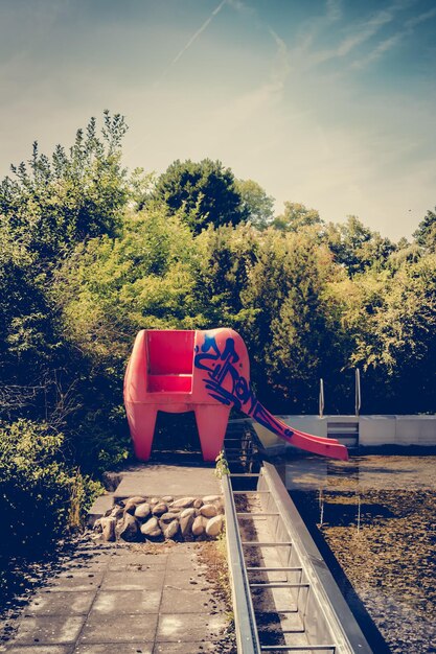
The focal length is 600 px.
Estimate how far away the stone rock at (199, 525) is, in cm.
994.5
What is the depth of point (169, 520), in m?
10.109
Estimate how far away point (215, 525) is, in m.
9.883
